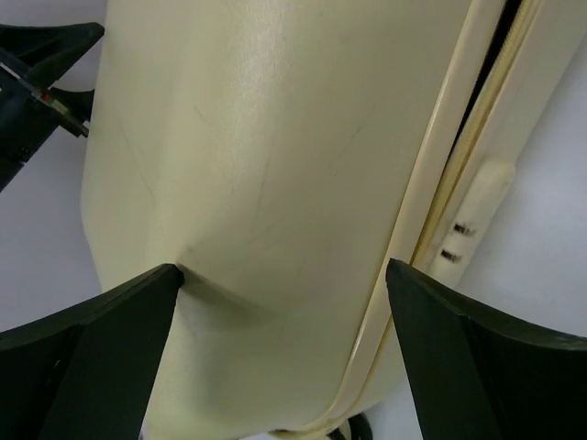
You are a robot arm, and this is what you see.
Compute the depth of point (341, 159) in camera coordinates. I need it in centimeters. Number only.
13.4
Which is the more faraway one, point (96, 405) or the cream side handle at (477, 207)?
cream side handle at (477, 207)
Estimate depth: point (219, 271). I need it in centimeters. Number only.
14.6
Find the distance between point (244, 154) and the cream side handle at (477, 207). I need it in centimeters. Number only.
11.0
